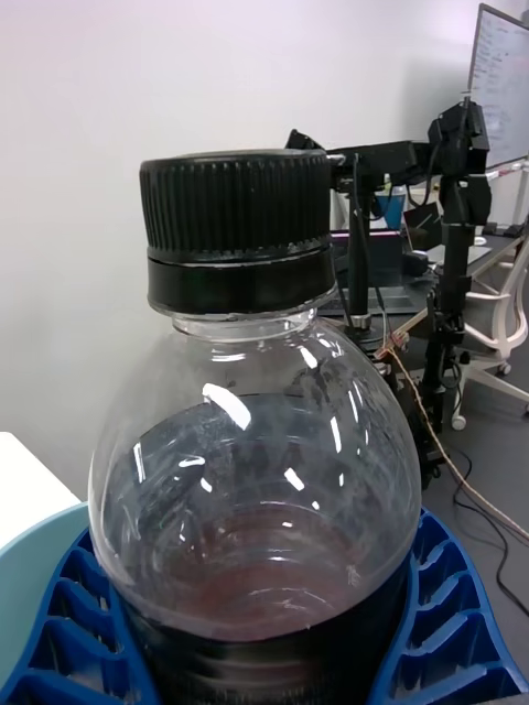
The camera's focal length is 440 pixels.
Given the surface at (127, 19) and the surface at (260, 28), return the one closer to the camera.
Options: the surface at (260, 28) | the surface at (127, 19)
the surface at (127, 19)
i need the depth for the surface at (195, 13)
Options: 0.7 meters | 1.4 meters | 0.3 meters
1.4 meters
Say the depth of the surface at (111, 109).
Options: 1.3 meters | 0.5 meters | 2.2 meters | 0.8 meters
1.3 meters
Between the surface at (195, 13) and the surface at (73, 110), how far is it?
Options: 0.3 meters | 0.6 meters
0.6 meters
